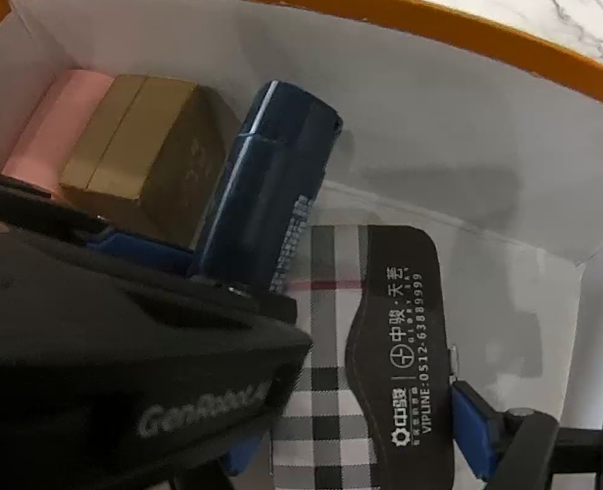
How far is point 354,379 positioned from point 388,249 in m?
0.043

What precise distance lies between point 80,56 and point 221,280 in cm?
14.3

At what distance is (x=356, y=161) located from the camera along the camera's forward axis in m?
0.202

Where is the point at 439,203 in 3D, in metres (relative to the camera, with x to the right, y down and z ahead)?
(0.064, -0.020, 0.207)

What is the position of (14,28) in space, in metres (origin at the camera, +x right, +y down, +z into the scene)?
(-0.141, -0.105, 0.170)

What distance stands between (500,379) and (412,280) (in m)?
0.084

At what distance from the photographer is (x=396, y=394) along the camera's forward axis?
127 millimetres

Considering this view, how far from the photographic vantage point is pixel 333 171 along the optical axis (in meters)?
0.217

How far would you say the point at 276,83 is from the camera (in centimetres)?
14.1

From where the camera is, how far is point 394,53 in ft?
0.452

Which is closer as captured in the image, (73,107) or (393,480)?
(393,480)

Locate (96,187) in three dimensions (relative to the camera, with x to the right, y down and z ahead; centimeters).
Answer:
(-8.1, -2.4, 16.8)

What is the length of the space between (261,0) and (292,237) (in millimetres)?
80

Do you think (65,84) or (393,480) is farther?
(65,84)

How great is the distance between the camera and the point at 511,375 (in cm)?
18.5

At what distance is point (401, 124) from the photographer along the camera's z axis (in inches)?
6.64

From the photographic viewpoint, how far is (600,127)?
0.125 meters

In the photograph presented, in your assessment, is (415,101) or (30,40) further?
(30,40)

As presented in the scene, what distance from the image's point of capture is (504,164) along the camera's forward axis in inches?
6.45

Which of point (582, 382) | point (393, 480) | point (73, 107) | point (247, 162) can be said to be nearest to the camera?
point (393, 480)

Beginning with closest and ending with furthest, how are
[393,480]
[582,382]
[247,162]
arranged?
[393,480], [247,162], [582,382]

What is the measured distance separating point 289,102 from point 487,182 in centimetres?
9.2

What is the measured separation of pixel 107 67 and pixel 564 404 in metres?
0.265
